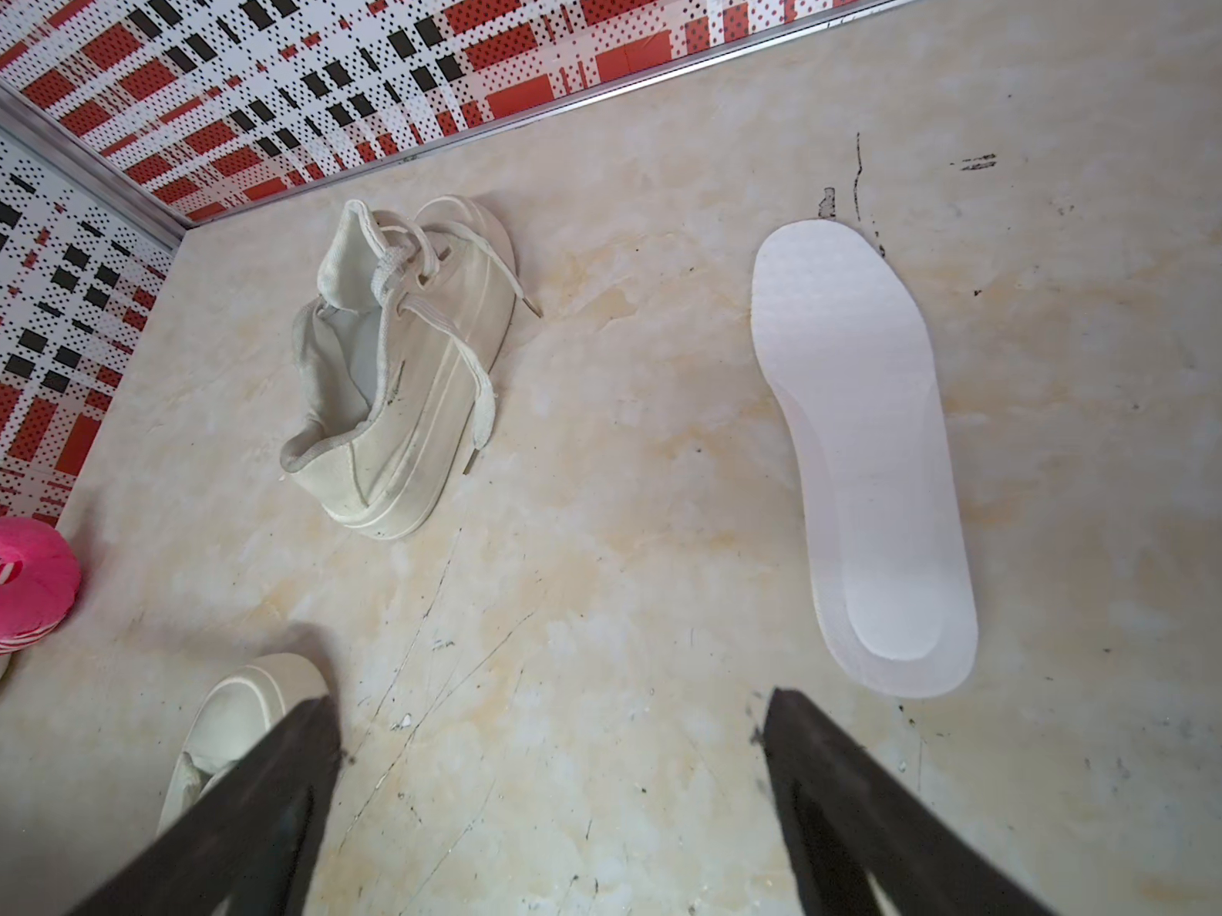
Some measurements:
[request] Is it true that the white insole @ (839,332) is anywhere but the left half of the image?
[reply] Yes
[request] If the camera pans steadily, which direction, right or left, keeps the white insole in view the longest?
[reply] Right
